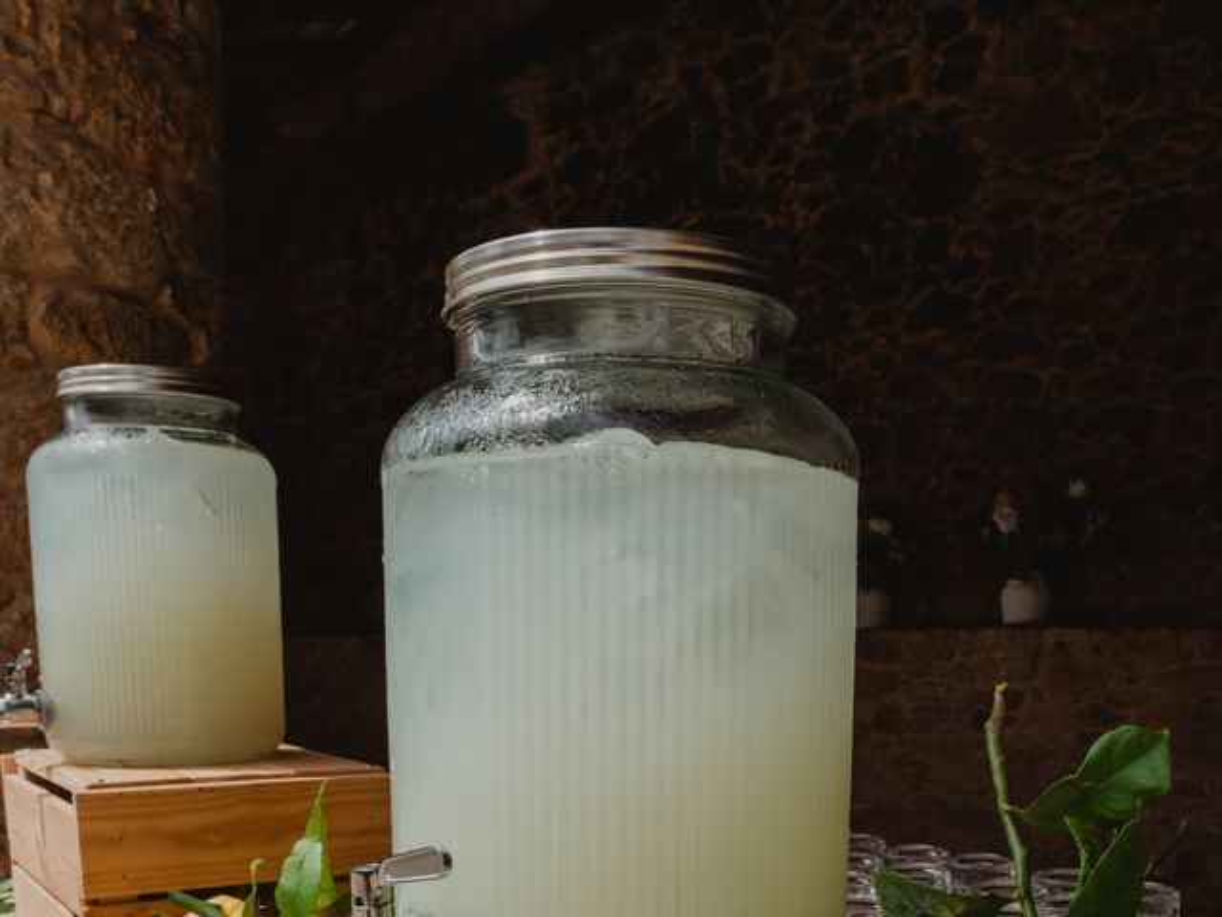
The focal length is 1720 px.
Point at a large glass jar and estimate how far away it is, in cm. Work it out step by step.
Pixel: (153, 575)
Edge pixels: (134, 365), (176, 763)
Apparent size = √((176 - 134)² + (763 - 365)²) = 400 px
Physical size ≈ 24.1 cm
Depth = focal length · physical size / apparent size = 1720 · 24.1 / 400 = 103.6 cm
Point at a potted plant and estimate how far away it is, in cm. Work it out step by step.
Pixel: (1037, 543)
Edge pixels: (1003, 621), (1074, 478)
Apparent size = √((1074 - 1003)² + (621 - 478)²) = 160 px
Physical size ≈ 34.0 cm
Depth = focal length · physical size / apparent size = 1720 · 34.0 / 160 = 365.5 cm
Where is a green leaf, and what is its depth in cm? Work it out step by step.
Pixel: (1108, 782)
Edge pixels: (1030, 824), (1169, 746)
Apparent size = √((1169 - 1030)² + (824 - 746)²) = 159 px
Physical size ≈ 6.4 cm
Depth = focal length · physical size / apparent size = 1720 · 6.4 / 159 = 69.2 cm
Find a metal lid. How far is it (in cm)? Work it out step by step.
Pixel: (602, 262)
Edge pixels: (445, 270), (762, 262)
Apparent size = √((762 - 445)² + (270 - 262)²) = 317 px
Physical size ≈ 12.6 cm
Depth = focal length · physical size / apparent size = 1720 · 12.6 / 317 = 68.4 cm
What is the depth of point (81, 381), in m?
1.04
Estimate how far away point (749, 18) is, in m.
4.24
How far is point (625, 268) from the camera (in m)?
0.68
